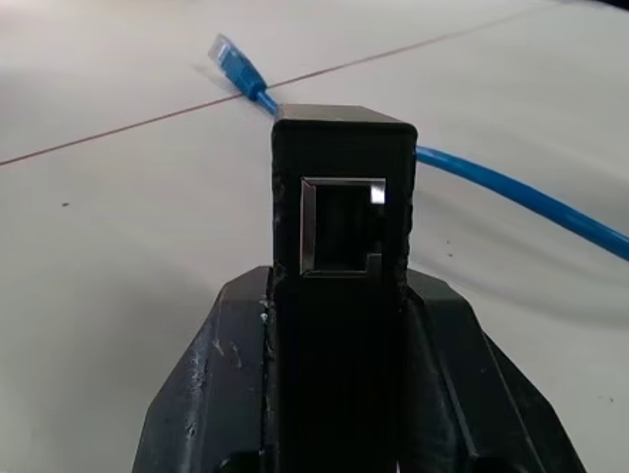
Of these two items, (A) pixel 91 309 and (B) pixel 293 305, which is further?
(A) pixel 91 309

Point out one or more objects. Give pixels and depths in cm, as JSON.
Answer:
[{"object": "small black box", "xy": [339, 265], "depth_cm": 8.4}]

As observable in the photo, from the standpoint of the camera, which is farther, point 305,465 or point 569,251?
point 569,251

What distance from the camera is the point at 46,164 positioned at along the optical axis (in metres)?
0.171

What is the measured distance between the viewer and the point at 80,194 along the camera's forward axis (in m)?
0.161

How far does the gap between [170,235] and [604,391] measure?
114mm

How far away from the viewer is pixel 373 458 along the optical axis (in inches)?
3.27

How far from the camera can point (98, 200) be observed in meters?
0.160

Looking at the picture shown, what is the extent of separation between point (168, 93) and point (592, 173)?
17.7 cm

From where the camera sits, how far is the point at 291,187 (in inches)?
3.28

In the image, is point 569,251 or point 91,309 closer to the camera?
point 91,309

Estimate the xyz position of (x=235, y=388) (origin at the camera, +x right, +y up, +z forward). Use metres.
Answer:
(-0.009, -0.017, 0.064)

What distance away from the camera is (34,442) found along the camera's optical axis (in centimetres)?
9.7

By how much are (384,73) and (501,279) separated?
6.57 inches

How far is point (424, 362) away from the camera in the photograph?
0.235 feet

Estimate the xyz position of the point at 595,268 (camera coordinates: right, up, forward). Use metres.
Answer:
(0.085, -0.010, 0.176)

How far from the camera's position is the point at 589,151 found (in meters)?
0.257

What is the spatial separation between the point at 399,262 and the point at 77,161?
130mm
